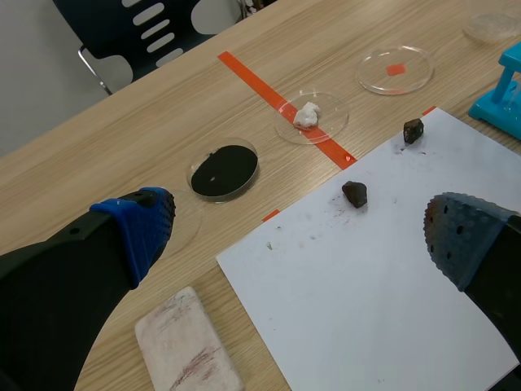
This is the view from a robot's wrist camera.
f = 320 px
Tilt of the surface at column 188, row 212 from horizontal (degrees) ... 2°
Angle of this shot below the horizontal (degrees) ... 52°
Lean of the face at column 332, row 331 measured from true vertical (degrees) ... 89°
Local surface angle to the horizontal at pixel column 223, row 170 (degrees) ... 2°
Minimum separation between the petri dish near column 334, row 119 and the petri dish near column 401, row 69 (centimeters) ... 4 cm
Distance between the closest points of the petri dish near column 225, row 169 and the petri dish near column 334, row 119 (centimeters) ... 3 cm
